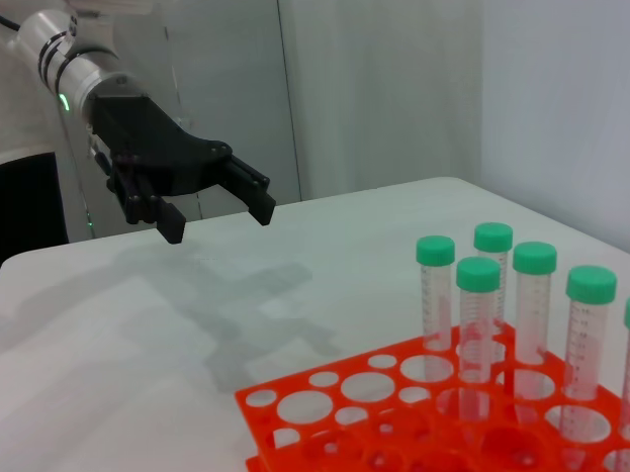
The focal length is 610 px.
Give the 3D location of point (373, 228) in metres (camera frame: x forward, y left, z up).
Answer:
(0.746, -0.072, 0.009)

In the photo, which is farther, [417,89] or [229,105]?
[229,105]

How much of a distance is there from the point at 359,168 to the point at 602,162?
2.676 feet

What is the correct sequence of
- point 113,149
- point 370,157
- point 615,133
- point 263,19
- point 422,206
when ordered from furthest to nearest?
point 263,19
point 370,157
point 422,206
point 615,133
point 113,149

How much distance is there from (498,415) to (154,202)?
0.252m

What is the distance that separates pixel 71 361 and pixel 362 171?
994 millimetres

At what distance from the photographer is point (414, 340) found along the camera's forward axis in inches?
14.80

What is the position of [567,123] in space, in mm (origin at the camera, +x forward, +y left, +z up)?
(692, -284, 126)

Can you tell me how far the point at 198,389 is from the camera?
459 millimetres

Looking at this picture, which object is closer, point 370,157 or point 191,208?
point 370,157

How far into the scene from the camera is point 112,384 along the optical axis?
474mm

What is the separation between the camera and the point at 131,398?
1.488 ft

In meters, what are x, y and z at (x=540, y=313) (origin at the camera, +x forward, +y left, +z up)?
(0.332, -0.122, -0.042)

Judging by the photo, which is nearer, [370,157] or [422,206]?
[422,206]

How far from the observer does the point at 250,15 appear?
187.2cm

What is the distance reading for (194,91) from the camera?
6.362 feet

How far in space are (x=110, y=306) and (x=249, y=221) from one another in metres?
0.246

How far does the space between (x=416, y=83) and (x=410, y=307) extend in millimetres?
612

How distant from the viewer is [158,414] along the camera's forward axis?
43.4cm

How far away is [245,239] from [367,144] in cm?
67.3

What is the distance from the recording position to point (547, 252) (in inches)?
12.57

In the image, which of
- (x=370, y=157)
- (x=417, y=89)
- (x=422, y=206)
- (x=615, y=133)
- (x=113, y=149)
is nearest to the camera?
(x=113, y=149)

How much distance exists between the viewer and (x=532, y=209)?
0.790m
